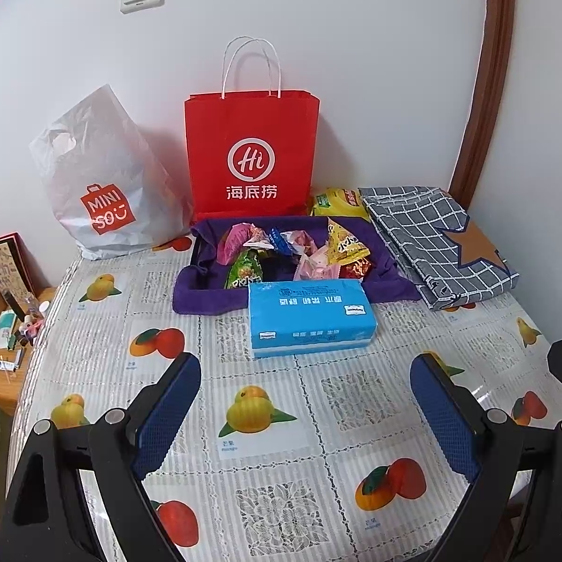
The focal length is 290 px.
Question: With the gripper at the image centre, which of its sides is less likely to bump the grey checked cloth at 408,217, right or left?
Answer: Left.

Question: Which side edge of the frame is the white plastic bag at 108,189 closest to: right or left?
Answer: Left.

